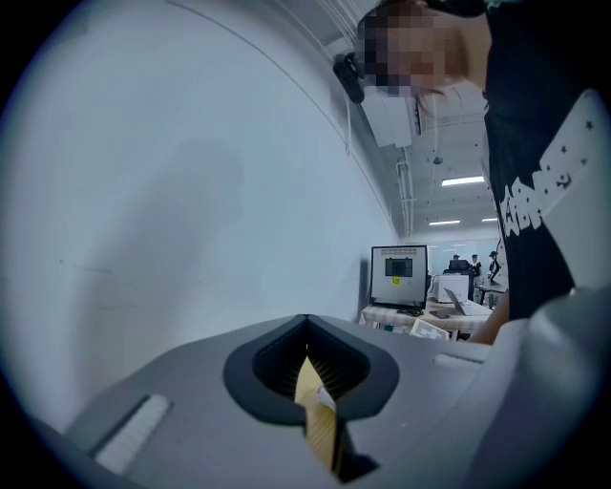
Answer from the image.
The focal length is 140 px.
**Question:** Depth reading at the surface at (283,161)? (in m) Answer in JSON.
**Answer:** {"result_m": 0.541}

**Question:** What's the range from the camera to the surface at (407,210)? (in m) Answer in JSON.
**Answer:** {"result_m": 3.632}

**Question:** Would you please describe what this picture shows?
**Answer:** A fisheye view shows a grey device with a dark pointed opening and a yellowish piece in it, beside a plain pale wall, with a person in a black printed top leaning in and a room with tables and equipment behind.

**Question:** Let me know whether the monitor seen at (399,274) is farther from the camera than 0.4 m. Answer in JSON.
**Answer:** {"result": true}

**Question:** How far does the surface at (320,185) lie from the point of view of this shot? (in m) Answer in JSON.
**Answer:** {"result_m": 0.753}

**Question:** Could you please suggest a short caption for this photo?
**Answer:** A wide-angle close-up of a grey device as a person leans over it in a bright indoor workspace.

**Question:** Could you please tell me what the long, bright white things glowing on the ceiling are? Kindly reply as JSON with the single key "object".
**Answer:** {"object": "ceiling lights"}

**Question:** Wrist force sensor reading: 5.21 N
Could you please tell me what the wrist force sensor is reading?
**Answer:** The wrist force sensor reads 5.21 N.

